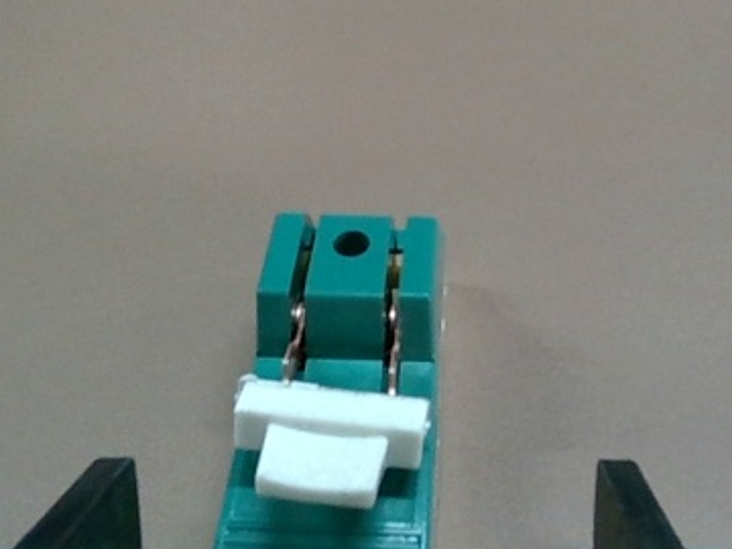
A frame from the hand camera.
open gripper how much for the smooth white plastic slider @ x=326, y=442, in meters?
About 0.023 meters across.
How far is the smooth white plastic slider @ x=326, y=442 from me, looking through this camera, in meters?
Roughly 0.152 meters.
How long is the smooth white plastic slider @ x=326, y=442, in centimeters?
3.7 centimeters or so.
